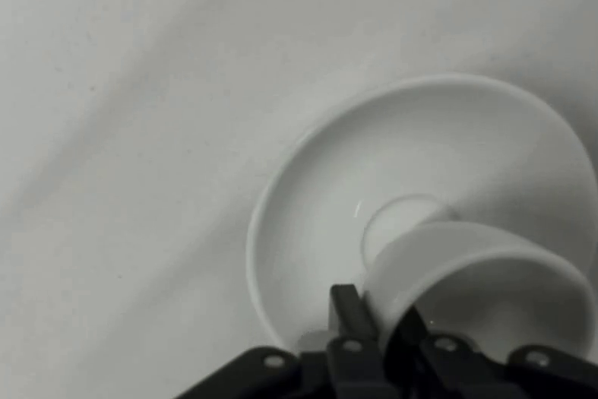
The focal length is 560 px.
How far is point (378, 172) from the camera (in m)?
0.189
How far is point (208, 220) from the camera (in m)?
0.199
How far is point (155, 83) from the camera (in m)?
0.177
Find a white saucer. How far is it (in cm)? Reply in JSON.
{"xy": [447, 147], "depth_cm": 18.5}
